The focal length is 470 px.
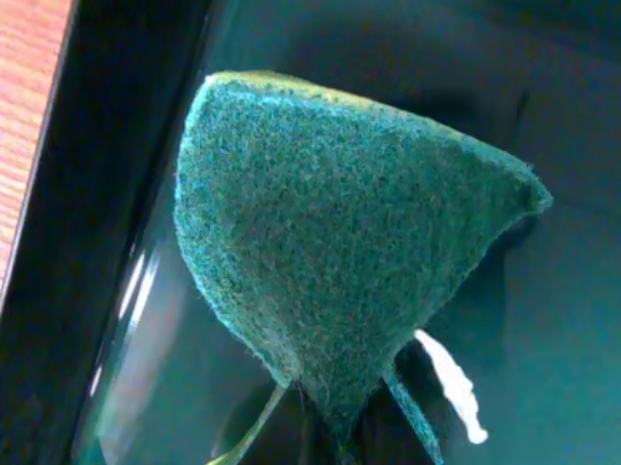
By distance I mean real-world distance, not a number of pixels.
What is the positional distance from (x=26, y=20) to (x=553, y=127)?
0.139 metres

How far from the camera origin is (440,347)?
4.74 inches

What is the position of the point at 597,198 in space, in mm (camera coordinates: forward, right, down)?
(107, 69, -8)

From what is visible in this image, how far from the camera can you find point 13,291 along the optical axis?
0.311ft

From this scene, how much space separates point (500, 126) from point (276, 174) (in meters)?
0.058

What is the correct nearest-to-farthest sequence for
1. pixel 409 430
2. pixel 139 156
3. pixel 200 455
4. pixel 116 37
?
pixel 409 430 < pixel 116 37 < pixel 139 156 < pixel 200 455

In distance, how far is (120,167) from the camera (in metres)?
0.108

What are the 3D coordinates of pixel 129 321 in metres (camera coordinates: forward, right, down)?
(0.131, -0.050, 0.025)

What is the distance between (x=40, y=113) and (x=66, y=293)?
0.055m

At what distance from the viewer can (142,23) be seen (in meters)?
0.095

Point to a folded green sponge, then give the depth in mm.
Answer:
[334,250], 85 mm

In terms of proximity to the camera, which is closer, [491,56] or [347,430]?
[347,430]

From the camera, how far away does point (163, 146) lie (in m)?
0.118

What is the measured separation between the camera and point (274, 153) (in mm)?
86

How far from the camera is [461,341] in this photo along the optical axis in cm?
11.9

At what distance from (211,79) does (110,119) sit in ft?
0.083

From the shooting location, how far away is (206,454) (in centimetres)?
13.8

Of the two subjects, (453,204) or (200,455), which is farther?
(200,455)
